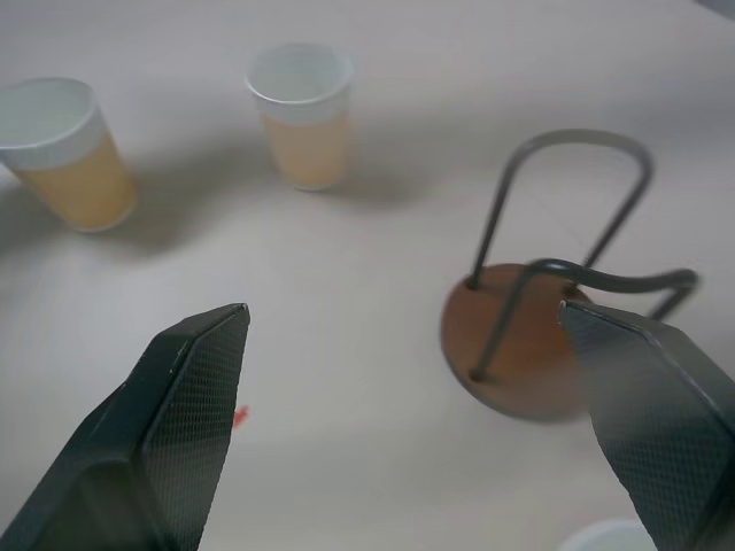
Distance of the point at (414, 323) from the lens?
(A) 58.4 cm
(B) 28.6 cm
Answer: (B)
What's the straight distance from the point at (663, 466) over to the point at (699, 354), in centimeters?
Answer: 1.9 cm
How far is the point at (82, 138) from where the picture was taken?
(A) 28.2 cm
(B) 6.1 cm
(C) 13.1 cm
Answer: (A)
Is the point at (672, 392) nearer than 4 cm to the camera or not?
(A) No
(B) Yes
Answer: (A)
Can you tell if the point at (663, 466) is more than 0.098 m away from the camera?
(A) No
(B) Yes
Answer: (A)
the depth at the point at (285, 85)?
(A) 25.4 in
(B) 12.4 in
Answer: (B)
